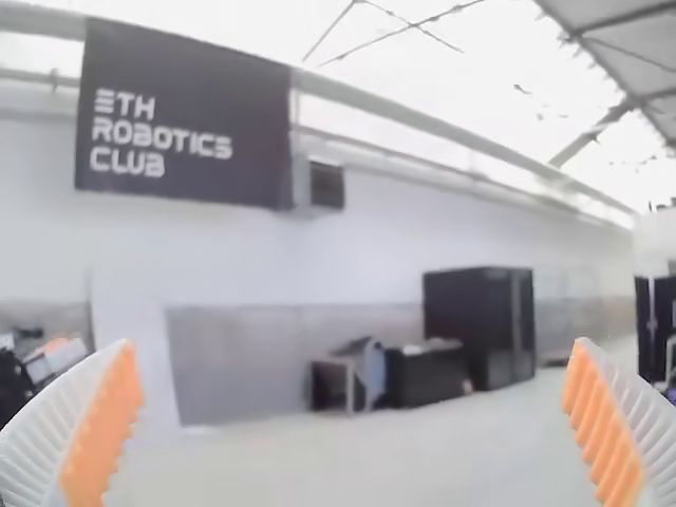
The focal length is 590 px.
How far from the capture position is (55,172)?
140.62 inches

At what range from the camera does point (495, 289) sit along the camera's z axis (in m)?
6.26

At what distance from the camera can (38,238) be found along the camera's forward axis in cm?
346.5

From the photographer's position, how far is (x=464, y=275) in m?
6.35

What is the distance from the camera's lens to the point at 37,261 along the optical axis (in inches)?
135.75

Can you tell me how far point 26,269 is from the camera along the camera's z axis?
11.118 feet
